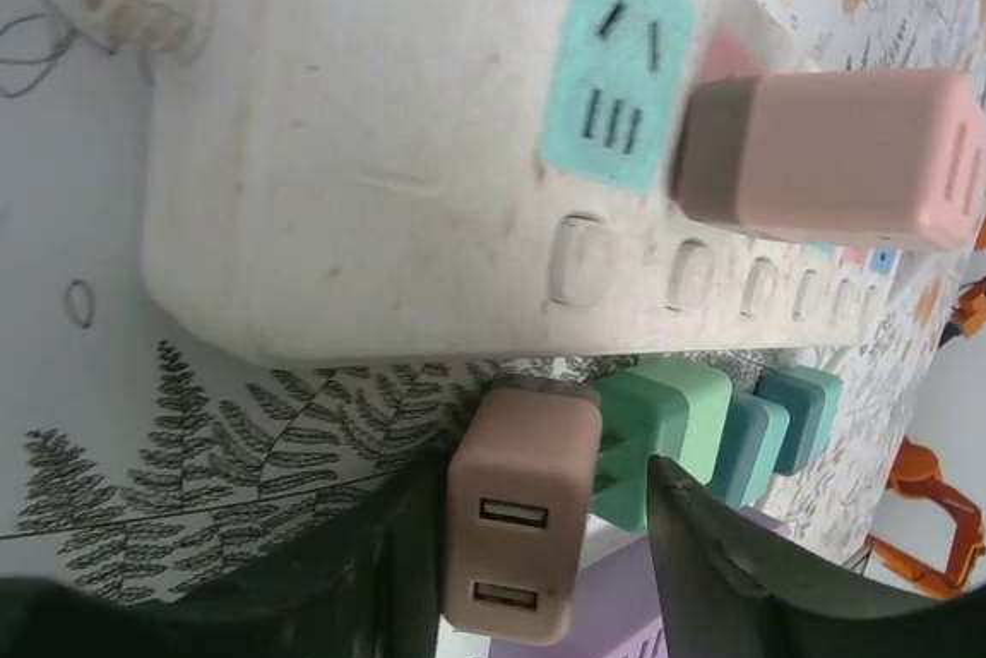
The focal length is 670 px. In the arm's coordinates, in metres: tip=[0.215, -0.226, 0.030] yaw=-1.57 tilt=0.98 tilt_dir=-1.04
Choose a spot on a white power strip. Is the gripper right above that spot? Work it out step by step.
White power strip: at (413, 163)
Going straight down, the gripper lands at: (479, 436)
Gap right in the picture ≈ -0.041 m
Gap up in the picture ≈ 0.069 m
Picture right, in the arm's axes = (cos(yaw), sin(yaw)) = (cos(-1.57), sin(-1.57)) = (0.001, -1.000)
Picture up, in the arm's axes = (-sin(yaw), cos(yaw)) = (1.000, 0.001)
Move = gap right × picture right + gap up × picture up = -0.041 × (0.001, -1.000) + 0.069 × (1.000, 0.001) = (0.069, 0.041) m
New position = tip + move = (0.215, -0.226) + (0.069, 0.041) = (0.284, -0.185) m
Length of the move = √(0.069² + 0.041²) = 0.080 m
Lined up (within 0.02 m)? 0.080 ≥ 0.02, so no
